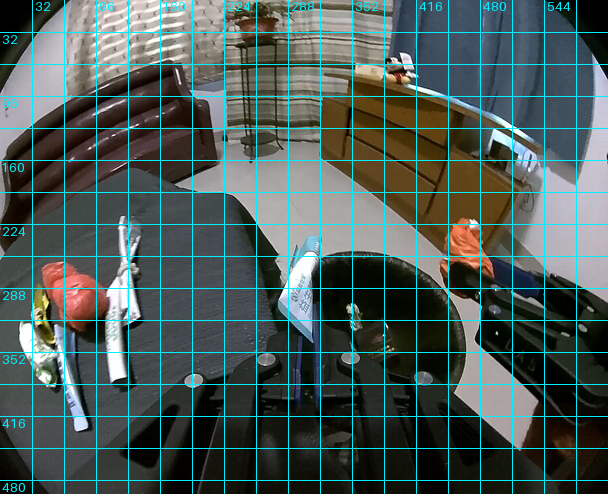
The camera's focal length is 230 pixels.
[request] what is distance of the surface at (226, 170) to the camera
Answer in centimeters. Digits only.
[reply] 149.1
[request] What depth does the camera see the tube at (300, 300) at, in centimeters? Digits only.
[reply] 10.2
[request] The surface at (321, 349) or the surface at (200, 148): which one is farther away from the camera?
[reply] surface at (200, 148)
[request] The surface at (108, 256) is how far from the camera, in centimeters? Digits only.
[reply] 17.0
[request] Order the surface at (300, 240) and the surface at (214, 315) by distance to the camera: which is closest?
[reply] surface at (214, 315)
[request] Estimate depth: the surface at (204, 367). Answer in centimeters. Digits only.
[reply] 11.4
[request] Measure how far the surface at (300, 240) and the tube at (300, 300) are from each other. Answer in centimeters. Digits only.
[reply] 92.8
